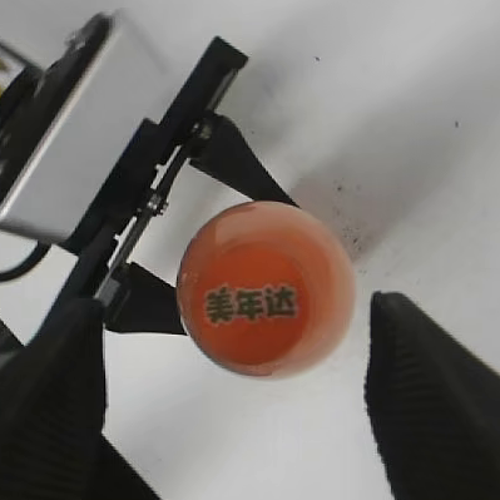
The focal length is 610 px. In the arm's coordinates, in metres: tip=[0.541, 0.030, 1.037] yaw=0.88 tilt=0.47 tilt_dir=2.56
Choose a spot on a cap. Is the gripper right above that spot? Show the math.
Cap: pixel (266, 290)
Spot straight below the gripper: (243, 324)
Offset right in the image ≈ 0.006 m
Offset up in the image ≈ 0.009 m
Image right, in the arm's axes = (cos(yaw), sin(yaw)) = (cos(0.88), sin(0.88)) = (0.637, 0.771)
Image up, in the arm's axes = (-sin(yaw), cos(yaw)) = (-0.771, 0.637)
Move = offset right × image right + offset up × image up = 0.006 × (0.637, 0.771) + 0.009 × (-0.771, 0.637) = (-0.003, 0.010) m
Target = tip + move = (0.541, 0.030) + (-0.003, 0.010) = (0.538, 0.040) m
Length of the move = √((-0.003)² + 0.010²) = 0.010 m
Lined up (within 0.02 m)? 0.010 < 0.02, so yes
